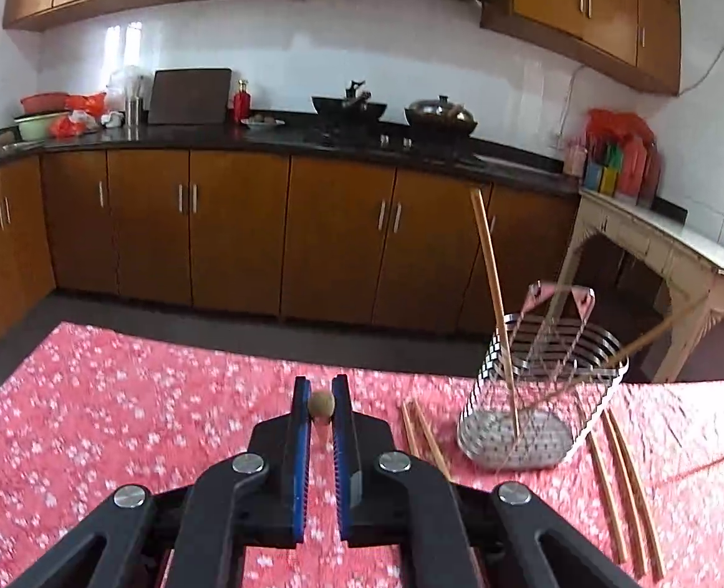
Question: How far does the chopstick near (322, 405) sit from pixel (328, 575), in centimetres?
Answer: 19.6 cm

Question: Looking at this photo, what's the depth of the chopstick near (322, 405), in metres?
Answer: 0.119 m

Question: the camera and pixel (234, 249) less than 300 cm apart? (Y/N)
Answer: Y

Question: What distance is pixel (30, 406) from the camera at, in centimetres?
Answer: 27.1 cm

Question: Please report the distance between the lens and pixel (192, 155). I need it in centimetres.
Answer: 123.8 cm

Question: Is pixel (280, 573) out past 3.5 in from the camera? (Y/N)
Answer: Y

